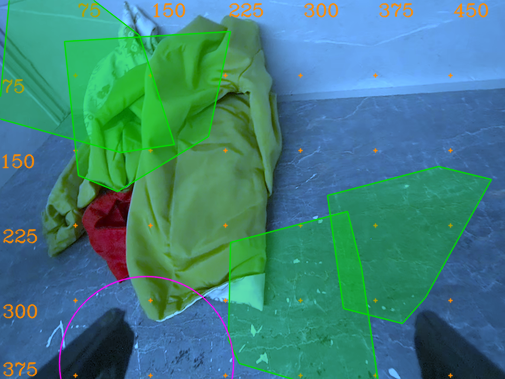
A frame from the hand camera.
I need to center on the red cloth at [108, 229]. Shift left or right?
Left

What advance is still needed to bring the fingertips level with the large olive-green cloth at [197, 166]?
About 22.1 cm

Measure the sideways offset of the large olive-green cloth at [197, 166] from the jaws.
7.9 cm left

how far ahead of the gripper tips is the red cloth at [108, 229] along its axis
About 20.8 cm

